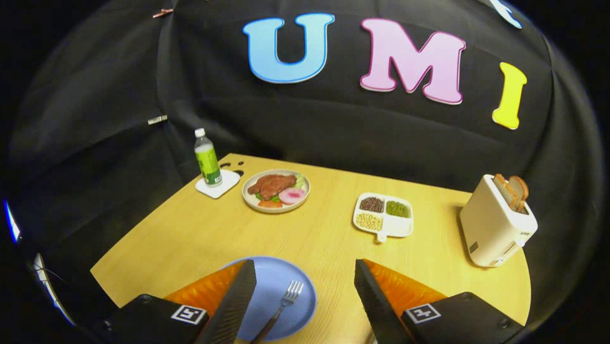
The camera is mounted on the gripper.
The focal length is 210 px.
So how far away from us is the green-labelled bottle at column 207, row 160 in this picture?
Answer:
approximately 58.9 cm
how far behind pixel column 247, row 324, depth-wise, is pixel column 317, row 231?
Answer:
approximately 23.0 cm
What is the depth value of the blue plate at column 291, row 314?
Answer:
approximately 26.2 cm
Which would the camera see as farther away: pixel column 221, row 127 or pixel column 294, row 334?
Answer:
pixel column 221, row 127
